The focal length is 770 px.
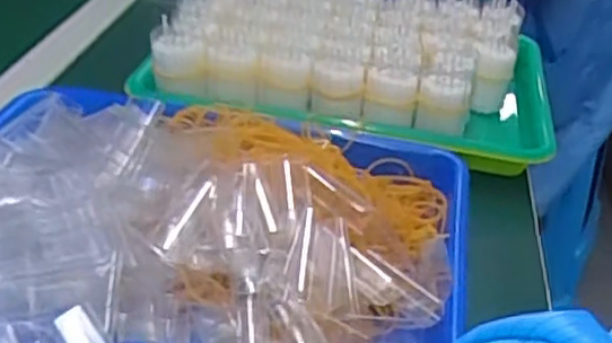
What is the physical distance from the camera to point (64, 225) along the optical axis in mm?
382

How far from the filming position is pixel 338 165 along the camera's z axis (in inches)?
19.73

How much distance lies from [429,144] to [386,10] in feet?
0.632

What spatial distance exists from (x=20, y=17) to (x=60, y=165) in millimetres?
1206

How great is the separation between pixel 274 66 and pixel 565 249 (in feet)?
3.798

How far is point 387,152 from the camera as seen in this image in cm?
57.0

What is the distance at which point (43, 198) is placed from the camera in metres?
0.386

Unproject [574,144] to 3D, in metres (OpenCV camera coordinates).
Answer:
(0.482, -0.048, 1.361)

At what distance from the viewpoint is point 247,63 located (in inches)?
23.85

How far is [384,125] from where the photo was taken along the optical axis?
585 millimetres

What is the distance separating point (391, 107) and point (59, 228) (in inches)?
11.45

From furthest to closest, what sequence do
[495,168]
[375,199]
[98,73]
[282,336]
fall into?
[98,73]
[495,168]
[375,199]
[282,336]

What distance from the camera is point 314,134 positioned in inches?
22.50

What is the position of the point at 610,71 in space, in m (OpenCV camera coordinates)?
(0.542, -0.179, 1.347)

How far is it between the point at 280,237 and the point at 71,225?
111mm

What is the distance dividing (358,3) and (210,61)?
163 mm

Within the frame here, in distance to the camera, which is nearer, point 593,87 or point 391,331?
point 391,331

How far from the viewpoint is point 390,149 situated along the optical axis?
571 millimetres

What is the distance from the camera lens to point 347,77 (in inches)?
23.56

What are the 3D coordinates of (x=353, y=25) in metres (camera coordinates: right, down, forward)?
(0.041, -0.126, 0.666)

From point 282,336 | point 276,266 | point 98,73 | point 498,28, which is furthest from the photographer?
point 98,73

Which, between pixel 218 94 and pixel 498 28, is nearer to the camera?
pixel 218 94

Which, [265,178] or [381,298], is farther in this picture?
[265,178]
